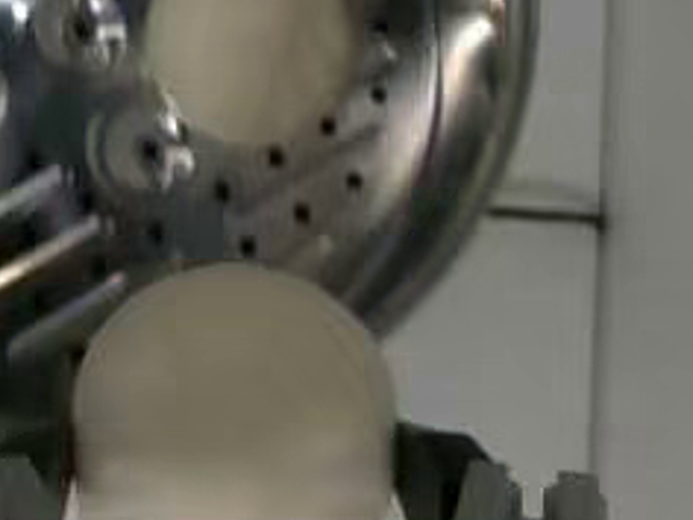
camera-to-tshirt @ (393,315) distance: Not visible
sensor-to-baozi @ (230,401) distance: 221 millimetres
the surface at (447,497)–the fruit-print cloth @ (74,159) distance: Not visible
